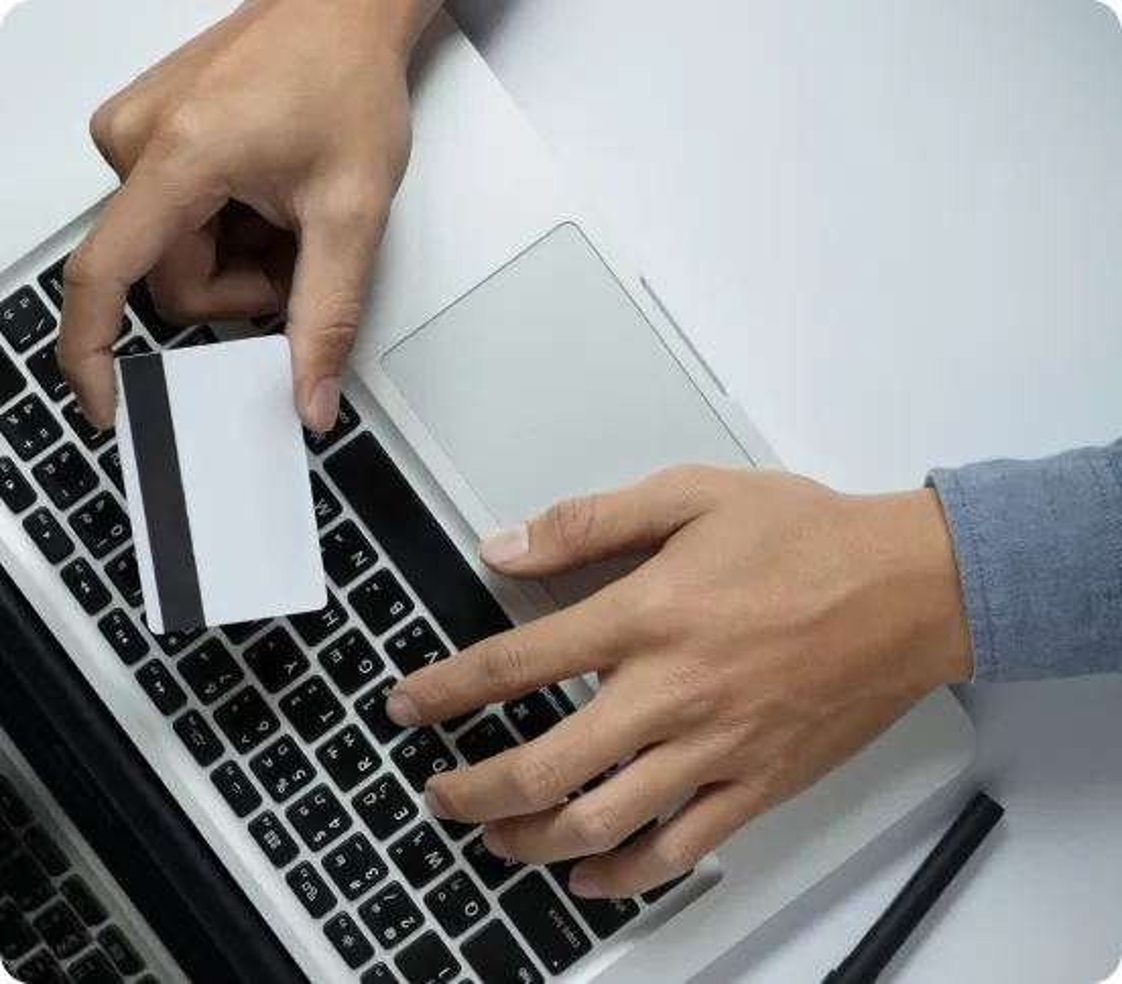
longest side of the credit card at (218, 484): 8.3 centimeters
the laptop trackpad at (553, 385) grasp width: 11.5 centimeters
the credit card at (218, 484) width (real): 5.5 centimeters
